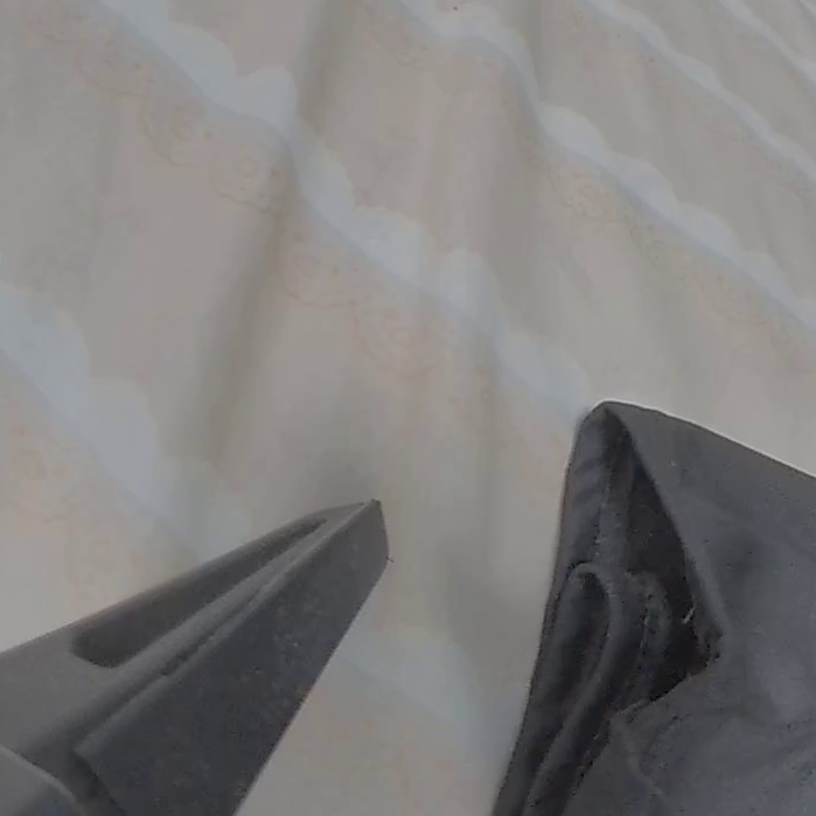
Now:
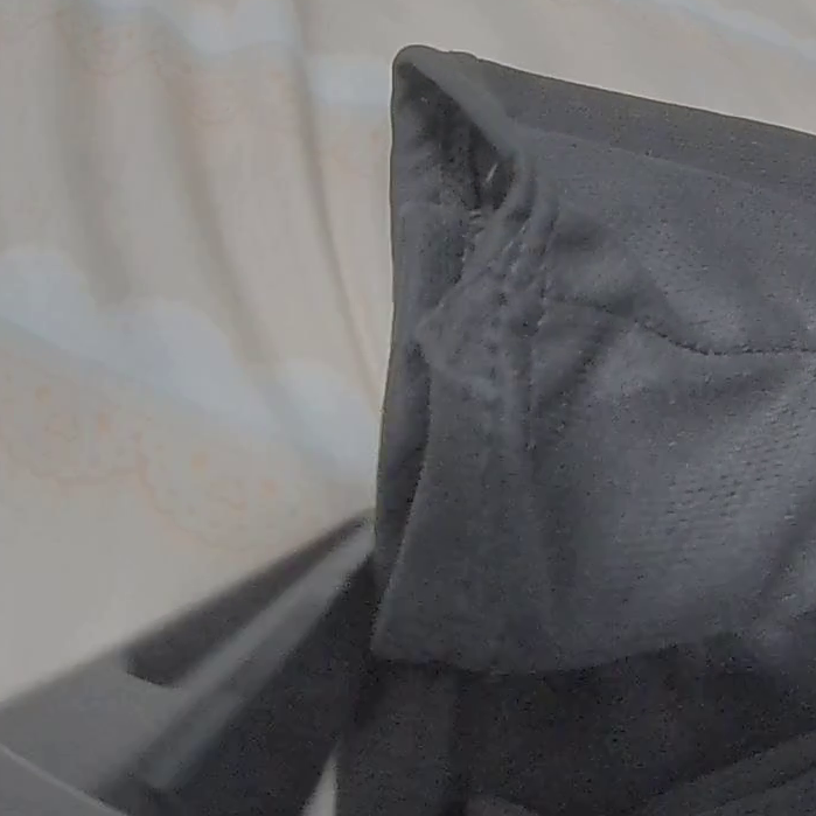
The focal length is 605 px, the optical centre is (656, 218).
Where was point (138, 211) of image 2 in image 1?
[348, 480]
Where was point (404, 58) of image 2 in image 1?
[609, 408]
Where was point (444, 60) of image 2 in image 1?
[643, 416]
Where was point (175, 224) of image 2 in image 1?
[381, 504]
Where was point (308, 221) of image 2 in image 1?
[493, 529]
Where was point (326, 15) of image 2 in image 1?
[533, 294]
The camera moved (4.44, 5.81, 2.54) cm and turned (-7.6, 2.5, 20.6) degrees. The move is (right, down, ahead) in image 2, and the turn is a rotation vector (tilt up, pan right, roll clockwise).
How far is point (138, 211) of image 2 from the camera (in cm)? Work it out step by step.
Same point in image 1: (348, 480)
Lens distortion: too large to triangulate
Estimated depth ~ 8.6 cm
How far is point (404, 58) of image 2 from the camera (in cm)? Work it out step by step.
Same point in image 1: (609, 408)
Lens distortion: too large to triangulate
Estimated depth ~ 11.4 cm
